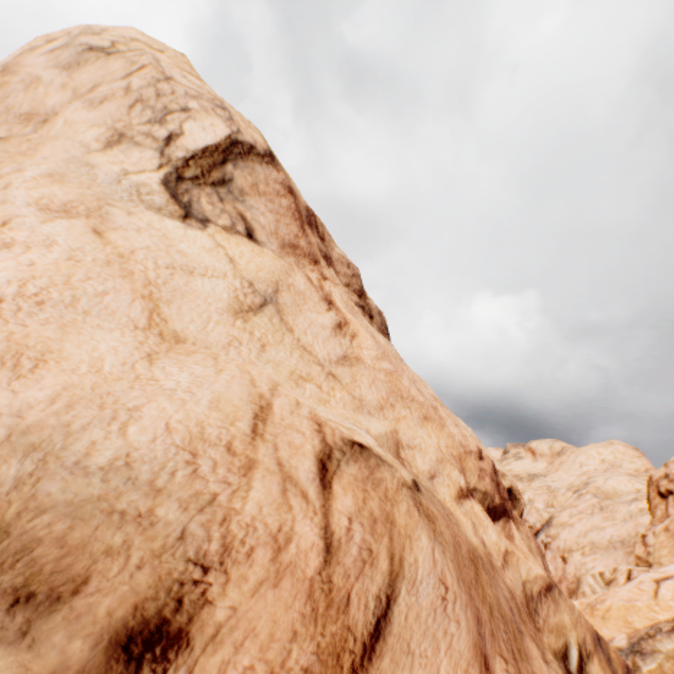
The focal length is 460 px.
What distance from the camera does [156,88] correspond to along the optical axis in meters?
8.73

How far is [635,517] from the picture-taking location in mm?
29885

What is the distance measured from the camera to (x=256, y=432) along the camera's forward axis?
4.06 meters

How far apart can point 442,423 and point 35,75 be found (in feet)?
29.8

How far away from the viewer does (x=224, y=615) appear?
2919 mm

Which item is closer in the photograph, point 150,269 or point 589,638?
point 150,269

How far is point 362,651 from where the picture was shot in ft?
10.7

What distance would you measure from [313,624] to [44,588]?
170 centimetres

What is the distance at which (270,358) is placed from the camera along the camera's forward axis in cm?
582

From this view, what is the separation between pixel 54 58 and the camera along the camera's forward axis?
370 inches

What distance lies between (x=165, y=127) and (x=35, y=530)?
7.30 meters

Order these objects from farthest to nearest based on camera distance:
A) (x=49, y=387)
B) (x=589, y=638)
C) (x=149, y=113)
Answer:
(x=149, y=113)
(x=589, y=638)
(x=49, y=387)

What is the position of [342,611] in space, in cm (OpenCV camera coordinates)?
(5, 211, 337)

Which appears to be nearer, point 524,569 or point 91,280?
point 91,280

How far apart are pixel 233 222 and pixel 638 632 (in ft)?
65.6

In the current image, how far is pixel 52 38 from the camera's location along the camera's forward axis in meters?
10.4

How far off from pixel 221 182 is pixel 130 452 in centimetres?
587

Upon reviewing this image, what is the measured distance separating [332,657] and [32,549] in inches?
80.7

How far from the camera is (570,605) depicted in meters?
6.11

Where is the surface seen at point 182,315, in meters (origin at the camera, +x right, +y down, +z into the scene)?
(-1.71, -0.21, 5.48)

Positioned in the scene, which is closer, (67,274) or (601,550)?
(67,274)

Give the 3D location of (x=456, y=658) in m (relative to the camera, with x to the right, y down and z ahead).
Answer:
(1.01, 2.71, 3.56)

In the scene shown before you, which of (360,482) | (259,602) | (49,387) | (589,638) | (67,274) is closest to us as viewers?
(259,602)
